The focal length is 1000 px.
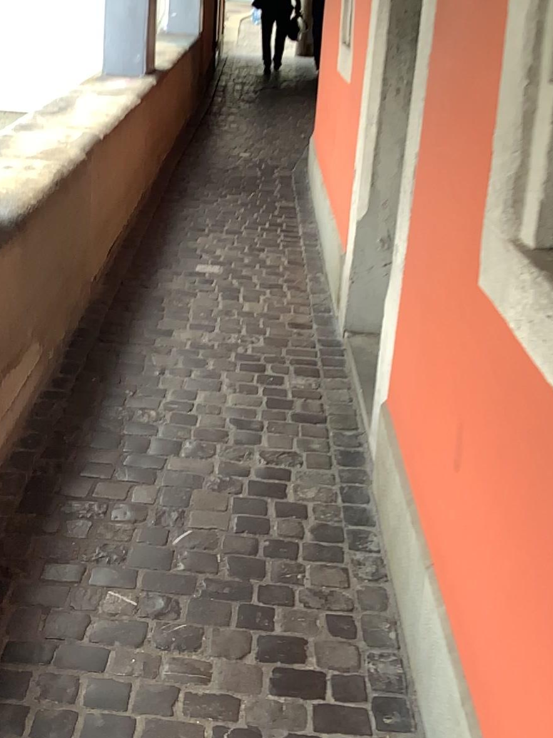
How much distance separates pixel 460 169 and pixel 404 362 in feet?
1.65

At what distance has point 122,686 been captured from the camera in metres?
2.01

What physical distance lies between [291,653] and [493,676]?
26.5 inches

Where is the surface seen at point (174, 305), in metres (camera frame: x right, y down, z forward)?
(-0.41, -0.26, 4.04)

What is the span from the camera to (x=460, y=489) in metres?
1.86

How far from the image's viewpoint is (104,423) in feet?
9.98

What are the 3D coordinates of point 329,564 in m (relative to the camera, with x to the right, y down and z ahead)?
(0.13, 0.47, 2.46)

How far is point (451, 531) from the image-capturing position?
192 cm

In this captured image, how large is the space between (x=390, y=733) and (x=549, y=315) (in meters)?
0.94

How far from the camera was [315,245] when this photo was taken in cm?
484

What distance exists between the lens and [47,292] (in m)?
3.21

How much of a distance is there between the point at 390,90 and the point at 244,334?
41.0 inches

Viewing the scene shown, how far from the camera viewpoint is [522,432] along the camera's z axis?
151 cm

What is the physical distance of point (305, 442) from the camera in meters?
3.03

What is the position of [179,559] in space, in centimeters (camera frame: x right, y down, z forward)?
(-24, 46, 243)

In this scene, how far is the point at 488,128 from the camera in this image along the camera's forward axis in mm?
1919
